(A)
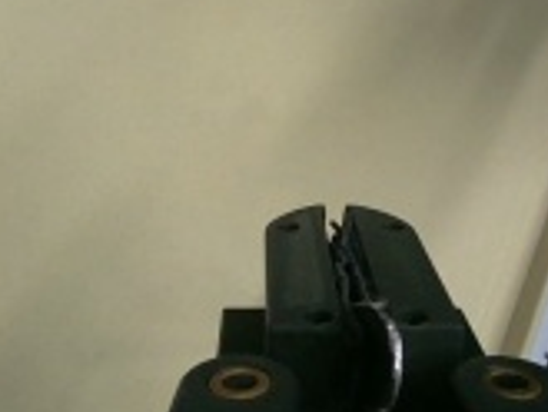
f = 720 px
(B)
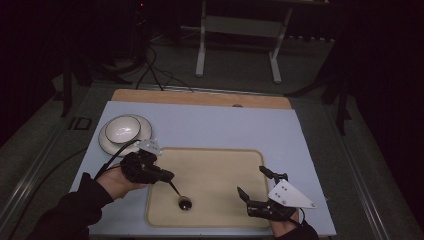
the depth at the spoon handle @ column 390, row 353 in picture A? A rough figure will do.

Roughly 8 cm.

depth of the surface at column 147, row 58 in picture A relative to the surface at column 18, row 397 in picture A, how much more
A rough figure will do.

Depth difference is 6 cm.

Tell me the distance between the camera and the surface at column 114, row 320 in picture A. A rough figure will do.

I'd estimate 23 cm.

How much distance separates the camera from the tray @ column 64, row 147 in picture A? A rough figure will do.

Looks like 25 cm.

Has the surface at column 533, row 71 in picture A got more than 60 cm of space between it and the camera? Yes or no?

no

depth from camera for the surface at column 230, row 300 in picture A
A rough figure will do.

Estimated at 24 cm.

